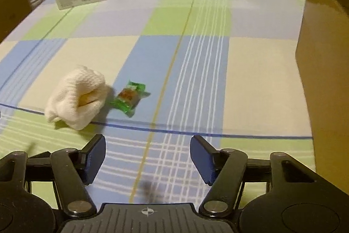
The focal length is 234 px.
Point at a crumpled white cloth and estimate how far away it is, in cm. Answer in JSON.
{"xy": [77, 100], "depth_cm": 24.2}
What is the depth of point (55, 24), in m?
0.496
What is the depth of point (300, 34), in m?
0.255
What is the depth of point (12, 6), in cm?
111.3
